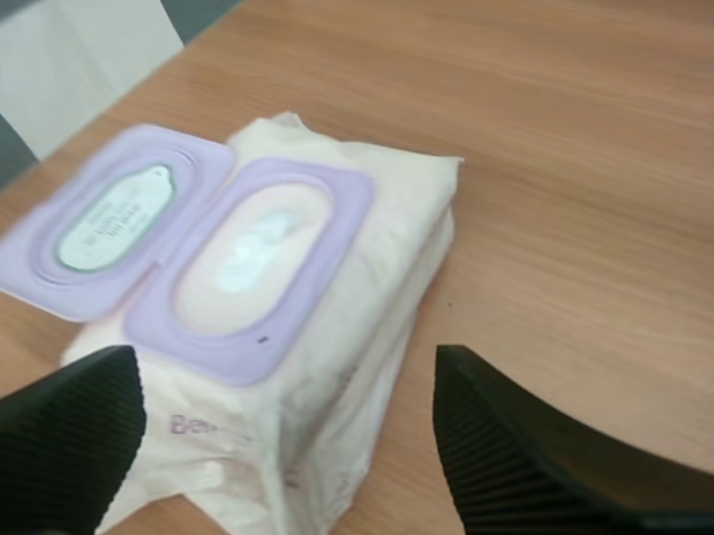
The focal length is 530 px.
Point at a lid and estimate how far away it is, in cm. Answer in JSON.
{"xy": [73, 258], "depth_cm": 22.0}
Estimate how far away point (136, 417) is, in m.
0.116
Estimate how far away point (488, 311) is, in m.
0.268
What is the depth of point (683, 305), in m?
0.261
